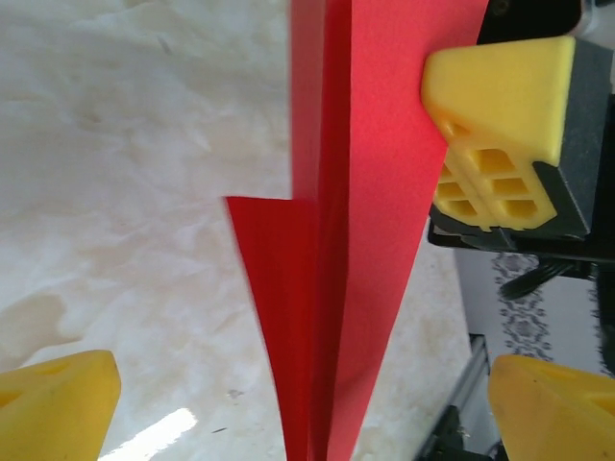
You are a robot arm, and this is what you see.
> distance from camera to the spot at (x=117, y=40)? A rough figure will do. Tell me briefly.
Around 8 in.
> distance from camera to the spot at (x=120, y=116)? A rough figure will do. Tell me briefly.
Around 8 in.
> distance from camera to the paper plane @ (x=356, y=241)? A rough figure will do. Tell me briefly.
Around 3 in.
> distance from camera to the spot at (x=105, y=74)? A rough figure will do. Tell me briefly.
Around 8 in.
